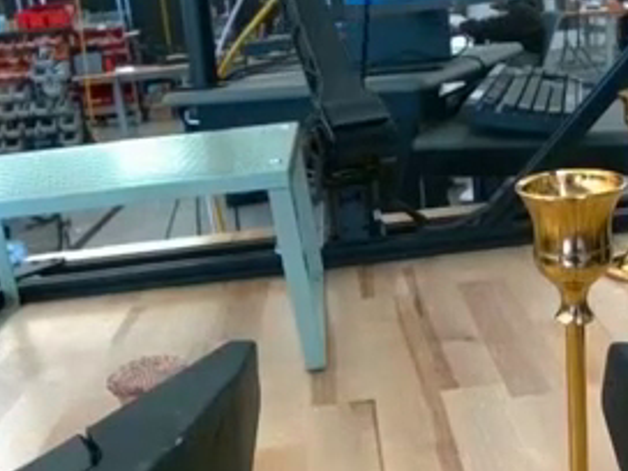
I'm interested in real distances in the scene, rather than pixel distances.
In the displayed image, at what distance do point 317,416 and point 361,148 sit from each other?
30.1 centimetres

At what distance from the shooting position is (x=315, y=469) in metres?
0.467

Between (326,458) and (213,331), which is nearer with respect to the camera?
(326,458)

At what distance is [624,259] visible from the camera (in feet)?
2.309

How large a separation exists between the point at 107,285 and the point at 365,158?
0.313 metres

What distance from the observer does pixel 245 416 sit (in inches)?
3.75

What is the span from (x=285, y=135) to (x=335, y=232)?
0.190m

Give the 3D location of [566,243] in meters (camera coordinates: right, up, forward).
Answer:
(0.072, -0.002, 0.209)

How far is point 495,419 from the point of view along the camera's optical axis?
491 millimetres

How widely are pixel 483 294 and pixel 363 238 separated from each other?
18.5 centimetres

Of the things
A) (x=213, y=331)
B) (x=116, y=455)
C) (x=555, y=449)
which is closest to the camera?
(x=116, y=455)

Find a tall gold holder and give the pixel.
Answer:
[573, 423]

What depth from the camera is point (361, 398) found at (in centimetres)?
53.7

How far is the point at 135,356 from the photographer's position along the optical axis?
25.66 inches

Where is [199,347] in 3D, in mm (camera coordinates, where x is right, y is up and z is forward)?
(-96, -96, 647)

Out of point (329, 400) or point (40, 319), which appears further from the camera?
point (40, 319)

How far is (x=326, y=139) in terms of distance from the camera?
727mm

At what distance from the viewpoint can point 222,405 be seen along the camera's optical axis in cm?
8.7
